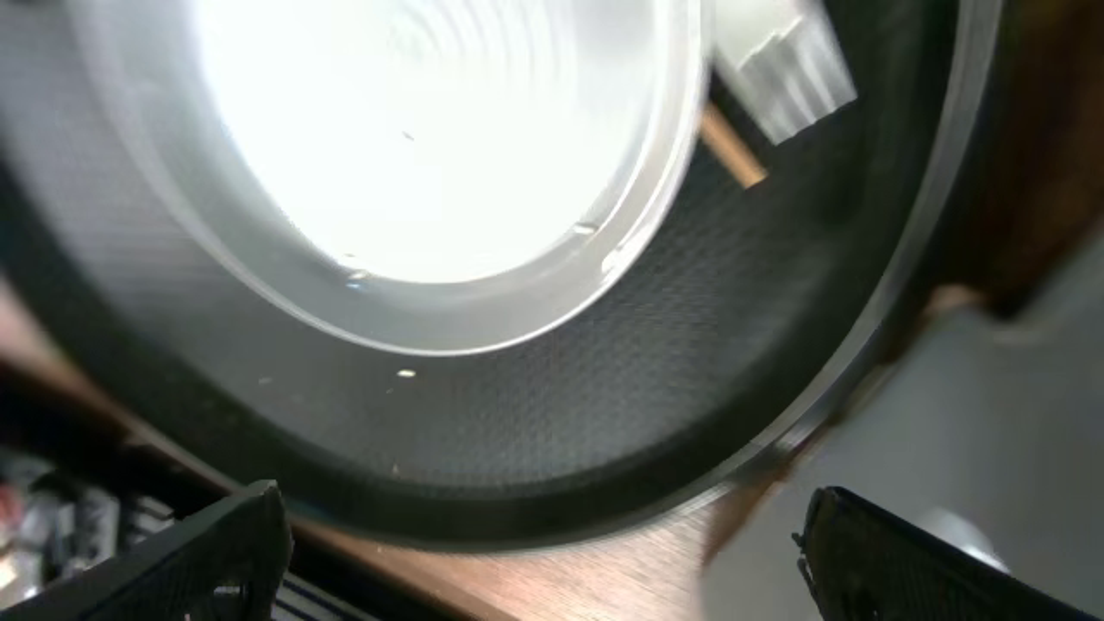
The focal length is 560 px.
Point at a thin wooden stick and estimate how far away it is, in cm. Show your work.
Pixel: (727, 145)
Endpoints: (703, 116), (754, 181)
Apparent size = sqrt((754 - 703)**2 + (181 - 116)**2) = 83 px
True size ~ 2.5 cm
Depth = focal length * true size / apparent size = 560 * 2.5 / 83 = 16.9 cm
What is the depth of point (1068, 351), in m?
0.160
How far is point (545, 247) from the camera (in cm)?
19.3
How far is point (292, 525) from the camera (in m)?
0.294
